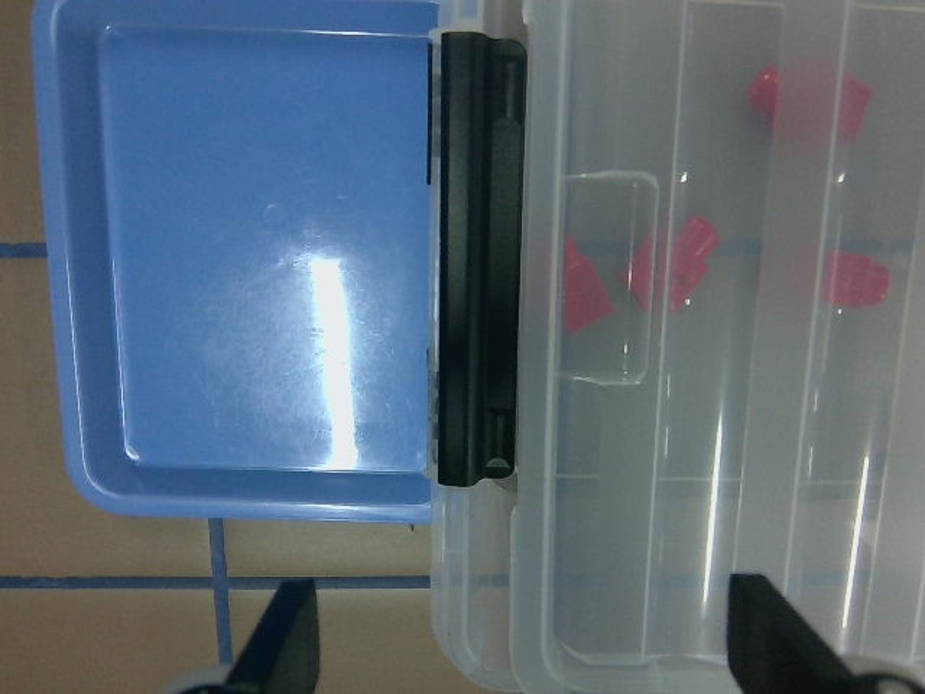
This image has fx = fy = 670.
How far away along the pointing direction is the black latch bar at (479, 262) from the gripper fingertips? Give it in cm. 11.6 centimetres
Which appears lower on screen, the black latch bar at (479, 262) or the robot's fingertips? the robot's fingertips
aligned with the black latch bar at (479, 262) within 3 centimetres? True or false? false
